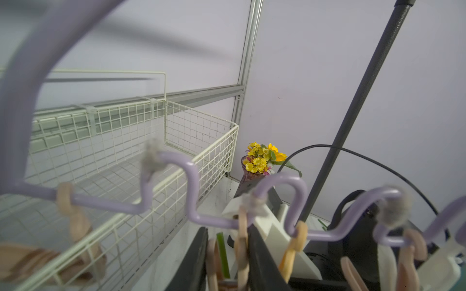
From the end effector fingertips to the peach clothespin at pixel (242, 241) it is 13 mm.
